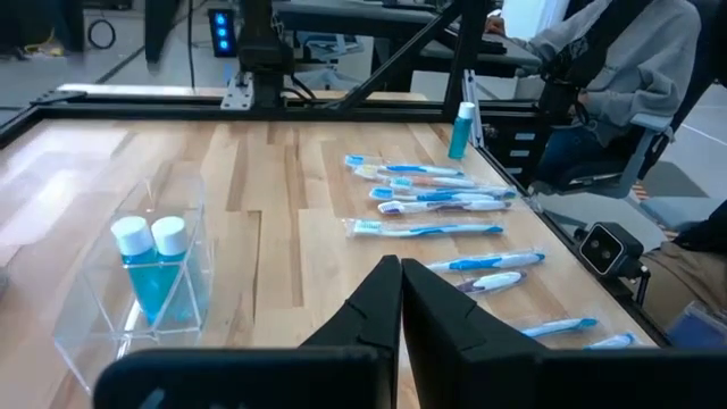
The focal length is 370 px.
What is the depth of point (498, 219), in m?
0.491
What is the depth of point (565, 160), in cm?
137.0
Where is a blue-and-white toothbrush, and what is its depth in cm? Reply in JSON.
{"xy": [563, 325], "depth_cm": 34.5}
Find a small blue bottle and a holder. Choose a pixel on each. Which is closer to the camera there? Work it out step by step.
Small blue bottle: pixel (462, 123), depth ≈ 60.7 cm
Holder: pixel (107, 328), depth ≈ 30.4 cm
Compare the depths: 30.4 < 60.7
Closer to the camera: holder
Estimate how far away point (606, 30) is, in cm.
66.1
